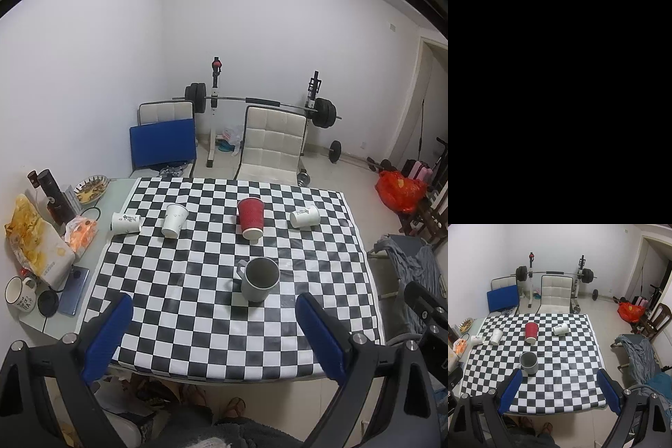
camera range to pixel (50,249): 433 mm
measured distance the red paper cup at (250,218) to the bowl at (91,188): 636 mm
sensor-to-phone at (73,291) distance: 459 mm
